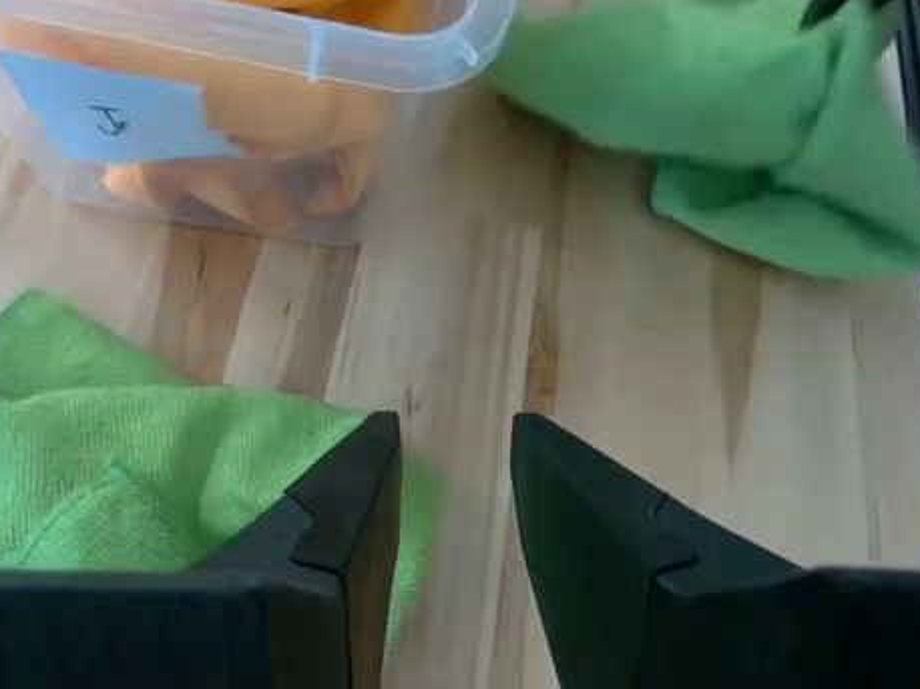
Please say if the green cloth at pixel x=687, y=79 is on the left or right of the tool.
Answer:
right
In the gripper's frame of reference, is the green towel at pixel x=107, y=467 up or down from the jaws' axis, and how much?
Answer:
down 63 mm
Say whether the green towel at pixel x=107, y=467 is left of the gripper.
Answer:
yes
Ignoring left-right and up-down, how far ahead of the fingers along the approach axis is the orange cloth at pixel x=304, y=125?
Answer:
136 mm
To point the jaws dead-on at the orange cloth at pixel x=304, y=125, how much should they move horizontally and vertically in the gripper's own frame?
Answer:
left 45 mm / up 46 mm
How far forward, along the gripper's axis, is the green cloth at pixel x=687, y=79 from the tips of the jaws?
Answer:
238 mm
In the end effector frame, what up/down move lines me up with the green cloth at pixel x=687, y=79?
Answer:
up 64 mm
